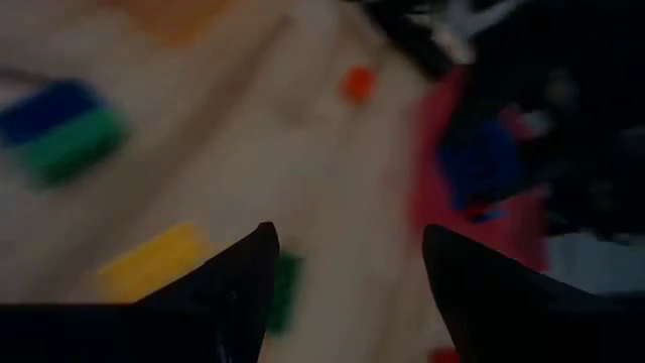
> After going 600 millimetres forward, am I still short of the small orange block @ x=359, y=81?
no
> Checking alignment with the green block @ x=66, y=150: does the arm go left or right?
Going by the photo, left.
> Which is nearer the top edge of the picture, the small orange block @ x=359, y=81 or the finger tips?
The small orange block @ x=359, y=81 is nearer the top of the picture than the finger tips.
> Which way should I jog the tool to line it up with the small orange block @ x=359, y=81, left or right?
That's right.
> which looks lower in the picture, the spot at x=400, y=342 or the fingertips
In the picture, the spot at x=400, y=342 appears lower than the fingertips.
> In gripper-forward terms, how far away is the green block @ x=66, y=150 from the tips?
Close to 11.0 centimetres.
